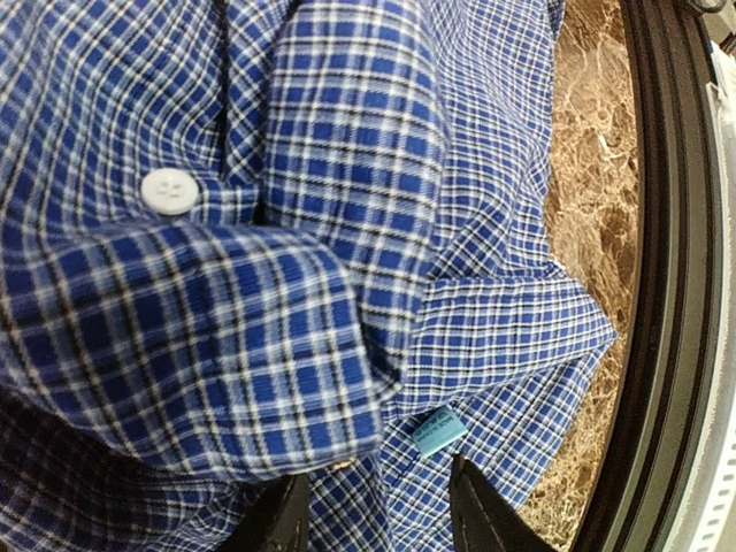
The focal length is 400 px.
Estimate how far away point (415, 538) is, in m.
0.137
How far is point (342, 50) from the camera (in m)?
0.070
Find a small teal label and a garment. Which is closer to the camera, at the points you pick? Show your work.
Small teal label: at (439, 431), depth: about 13.7 cm
Garment: at (346, 230), depth: about 7.5 cm
Depths: 7.5 < 13.7
Closer: garment
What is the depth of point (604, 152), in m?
0.181
